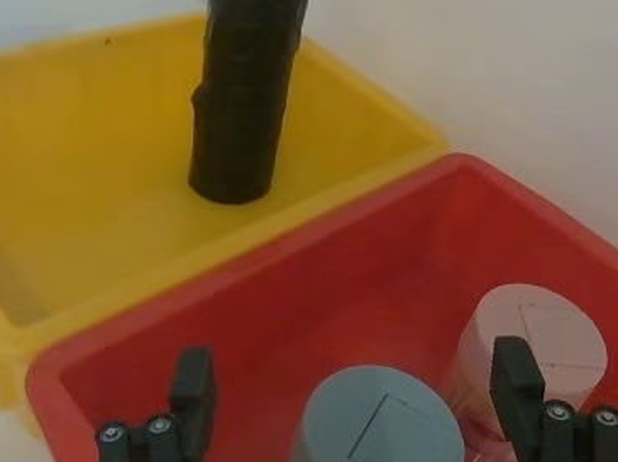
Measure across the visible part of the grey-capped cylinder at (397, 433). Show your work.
Real span ~ 4.8 cm
Opposite edges: (298, 433), (461, 433)
Apparent span = 461 - 298 = 163 px
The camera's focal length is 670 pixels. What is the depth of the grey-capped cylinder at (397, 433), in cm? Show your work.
Depth = focal length * real span / apparent span = 670 * 4.8 / 163 = 19.7 cm
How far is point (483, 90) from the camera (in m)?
0.402
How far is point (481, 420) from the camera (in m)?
0.239
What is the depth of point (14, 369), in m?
0.214
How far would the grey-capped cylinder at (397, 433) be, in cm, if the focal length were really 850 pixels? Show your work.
Depth = focal length * real span / apparent span = 850 * 4.8 / 163 = 25.0 cm
